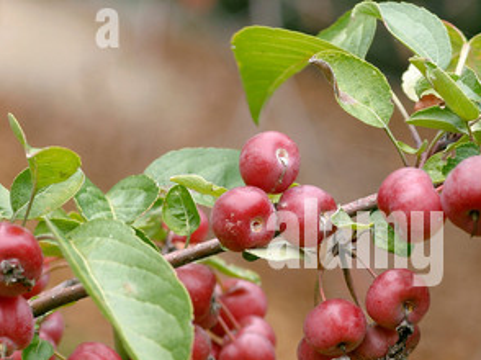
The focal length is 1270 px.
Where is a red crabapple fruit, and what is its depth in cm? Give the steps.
Location: (476, 195)
Opposite edges: (475, 234), (480, 156)
Size in pixels = √((480 − 475)² + (234 − 156)²) = 78 px
Physical size ≈ 1.9 cm
Distance = focal length × physical size ÷ size in pixels = 1270 × 1.9 ÷ 78 = 30.9 cm
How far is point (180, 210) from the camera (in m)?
0.36
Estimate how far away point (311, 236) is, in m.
0.32
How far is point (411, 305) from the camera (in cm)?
33.1
